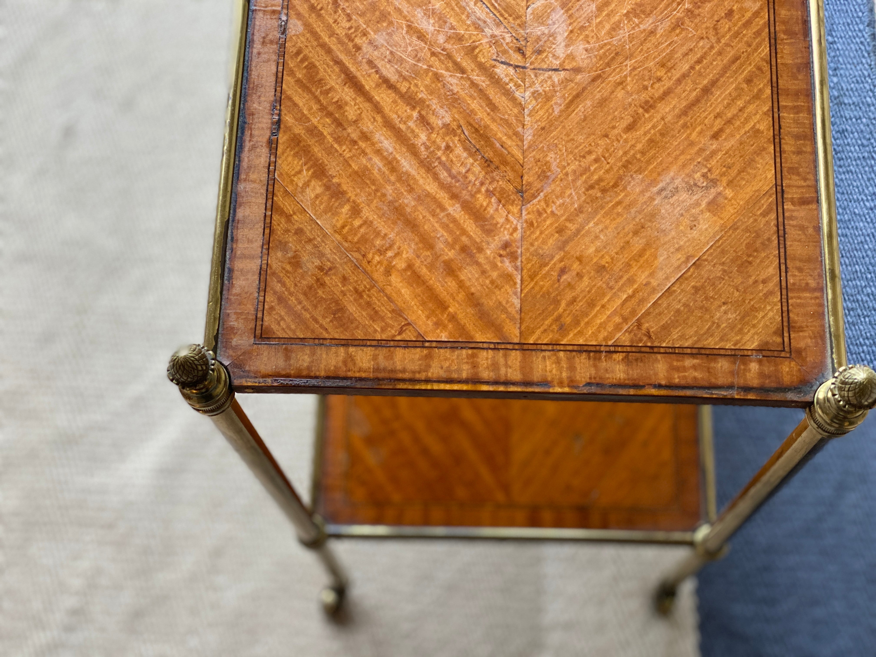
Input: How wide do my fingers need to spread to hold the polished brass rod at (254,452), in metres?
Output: about 0.016 m
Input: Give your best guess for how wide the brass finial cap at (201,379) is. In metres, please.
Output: about 0.029 m
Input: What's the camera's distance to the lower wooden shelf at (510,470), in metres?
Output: about 1.037 m
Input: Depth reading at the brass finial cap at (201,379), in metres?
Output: about 0.726 m
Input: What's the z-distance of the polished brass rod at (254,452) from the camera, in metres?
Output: about 0.805 m
